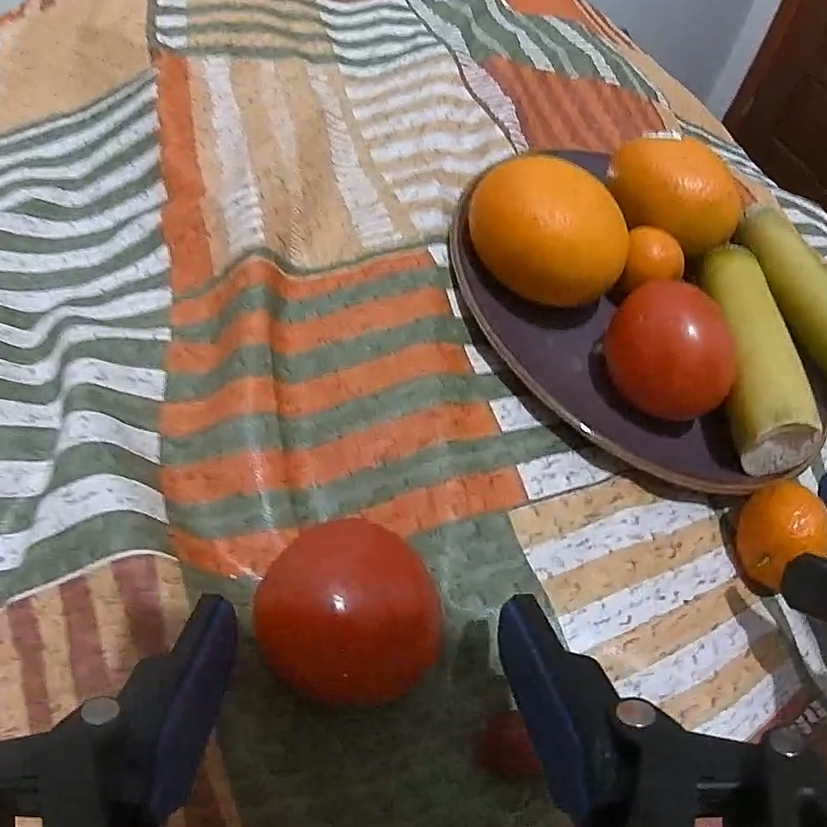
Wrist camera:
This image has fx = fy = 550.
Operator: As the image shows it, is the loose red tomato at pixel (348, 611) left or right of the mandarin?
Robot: left
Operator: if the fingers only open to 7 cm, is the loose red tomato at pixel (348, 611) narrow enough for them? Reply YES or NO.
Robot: YES
